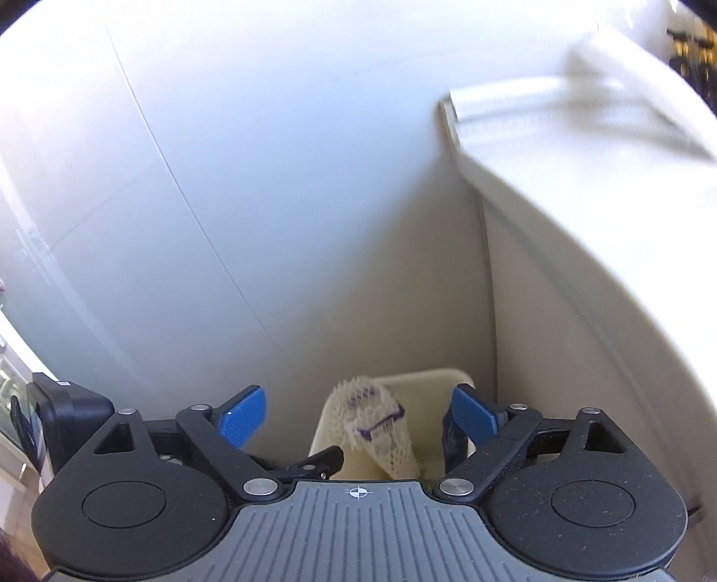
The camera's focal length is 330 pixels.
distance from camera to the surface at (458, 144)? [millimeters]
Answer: 334 millimeters
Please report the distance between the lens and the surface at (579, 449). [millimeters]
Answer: 61 millimeters
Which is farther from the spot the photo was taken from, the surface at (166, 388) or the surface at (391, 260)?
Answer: the surface at (166, 388)
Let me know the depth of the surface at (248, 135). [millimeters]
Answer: 337 millimeters
